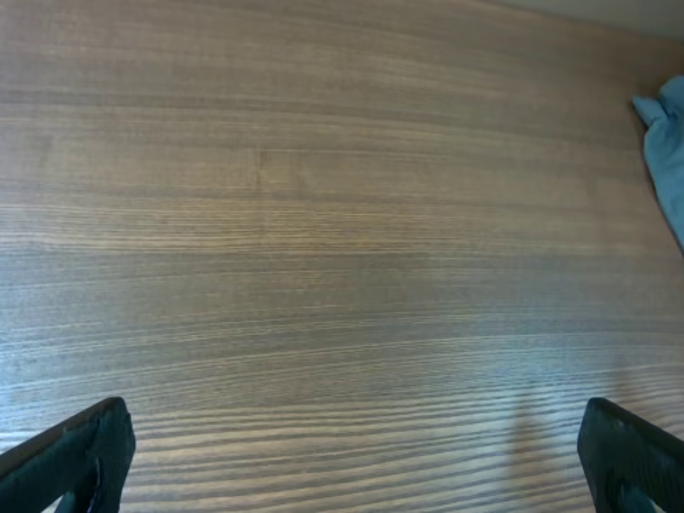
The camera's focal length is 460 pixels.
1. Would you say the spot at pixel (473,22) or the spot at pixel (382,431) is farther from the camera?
spot at pixel (473,22)
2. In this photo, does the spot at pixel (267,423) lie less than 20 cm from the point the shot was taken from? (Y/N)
N.
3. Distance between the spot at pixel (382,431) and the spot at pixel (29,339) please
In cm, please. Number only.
24.7
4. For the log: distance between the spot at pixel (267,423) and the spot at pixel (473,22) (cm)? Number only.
53.6
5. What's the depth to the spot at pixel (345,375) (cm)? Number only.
34.9
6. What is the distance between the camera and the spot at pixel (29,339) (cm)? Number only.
30.6
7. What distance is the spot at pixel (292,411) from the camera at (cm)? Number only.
32.8
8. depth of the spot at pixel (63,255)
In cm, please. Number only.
33.3
